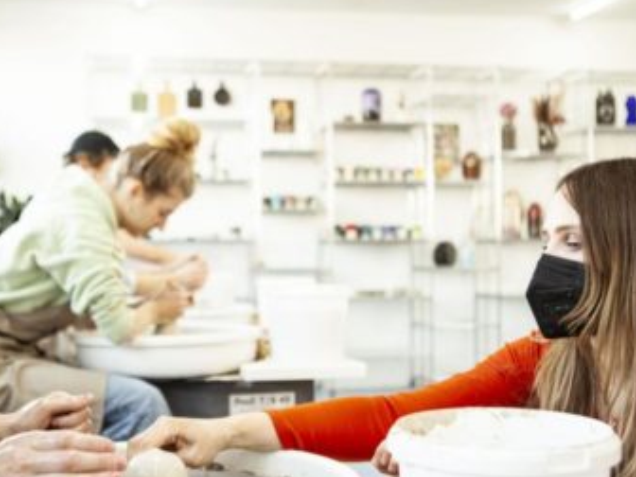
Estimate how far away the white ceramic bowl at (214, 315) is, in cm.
367.8
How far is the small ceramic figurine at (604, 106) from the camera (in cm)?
645.3
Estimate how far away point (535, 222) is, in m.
6.449
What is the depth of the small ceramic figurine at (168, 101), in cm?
607.4
